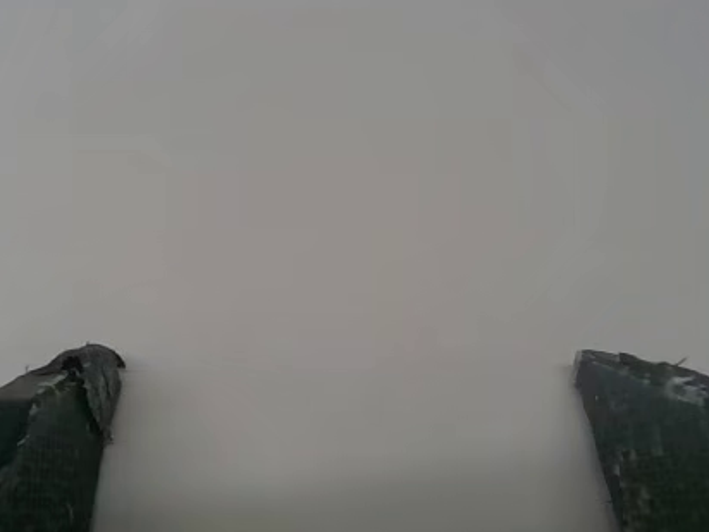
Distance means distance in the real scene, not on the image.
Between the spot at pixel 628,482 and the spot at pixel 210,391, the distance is six centimetres.
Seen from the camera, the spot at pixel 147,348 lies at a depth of ten centimetres.
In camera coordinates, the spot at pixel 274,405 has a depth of ten centimetres.
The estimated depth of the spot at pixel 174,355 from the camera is ten centimetres.
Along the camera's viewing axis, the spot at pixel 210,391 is ten centimetres out.
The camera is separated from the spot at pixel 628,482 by nine centimetres.
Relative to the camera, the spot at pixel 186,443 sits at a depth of ten centimetres.
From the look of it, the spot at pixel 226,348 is eleven centimetres from the camera.
